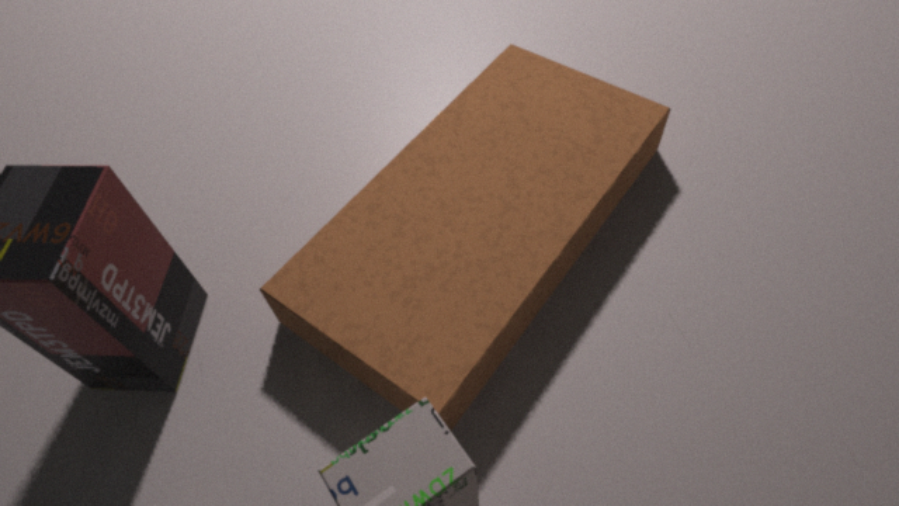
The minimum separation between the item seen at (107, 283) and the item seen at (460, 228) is 4.3 centimeters.
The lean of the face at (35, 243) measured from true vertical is 90 degrees.
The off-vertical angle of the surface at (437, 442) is 90 degrees.
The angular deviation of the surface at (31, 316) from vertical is 0 degrees.
